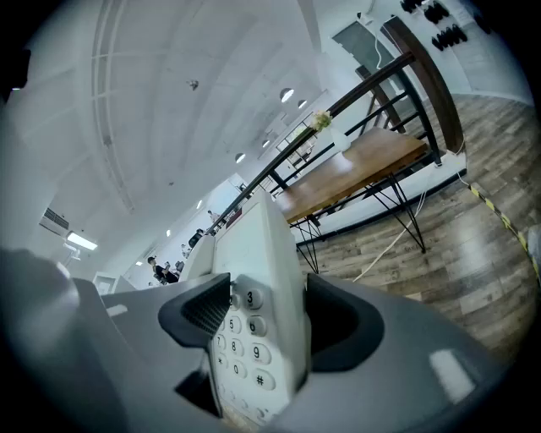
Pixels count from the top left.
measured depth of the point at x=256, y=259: 9.2 cm.
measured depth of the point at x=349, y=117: 196.8 cm.
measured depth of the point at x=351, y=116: 194.8 cm.
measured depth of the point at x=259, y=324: 6.5 cm.
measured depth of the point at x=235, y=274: 10.1 cm.
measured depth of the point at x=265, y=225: 9.9 cm.
